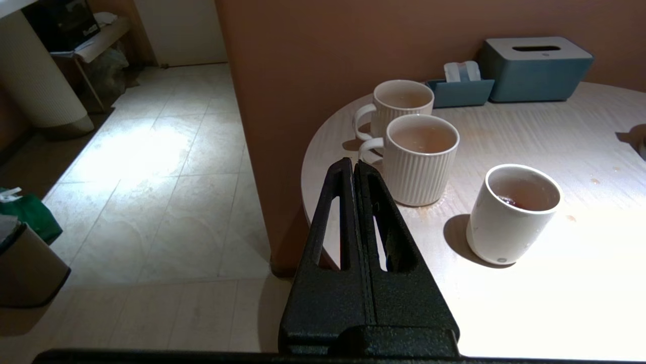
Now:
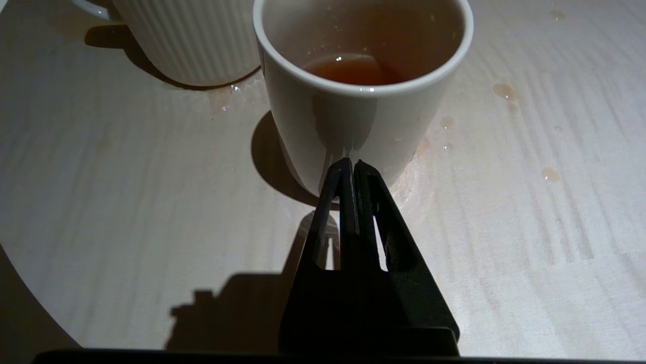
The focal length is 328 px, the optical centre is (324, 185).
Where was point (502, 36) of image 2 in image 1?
[572, 190]
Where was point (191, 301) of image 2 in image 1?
hidden
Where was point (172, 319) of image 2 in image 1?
hidden
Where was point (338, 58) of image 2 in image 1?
[501, 200]
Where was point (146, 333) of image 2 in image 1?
hidden
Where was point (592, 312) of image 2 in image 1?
out of view
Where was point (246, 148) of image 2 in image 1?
[441, 237]
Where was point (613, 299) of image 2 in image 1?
out of view
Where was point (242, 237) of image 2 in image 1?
[450, 278]
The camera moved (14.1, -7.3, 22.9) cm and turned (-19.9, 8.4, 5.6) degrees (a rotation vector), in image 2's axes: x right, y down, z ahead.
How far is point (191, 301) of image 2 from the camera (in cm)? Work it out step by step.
Same point in image 1: hidden, so can't triangulate
Depth ~ 17.1 cm
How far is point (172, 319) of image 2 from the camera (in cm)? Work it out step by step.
Same point in image 1: hidden, so can't triangulate
Depth ~ 16.7 cm
